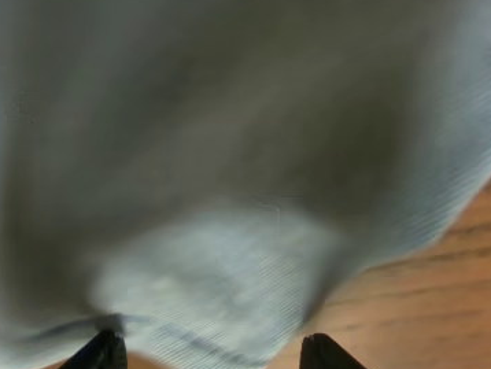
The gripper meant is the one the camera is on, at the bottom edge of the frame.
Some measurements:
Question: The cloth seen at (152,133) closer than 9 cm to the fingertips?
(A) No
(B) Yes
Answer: B

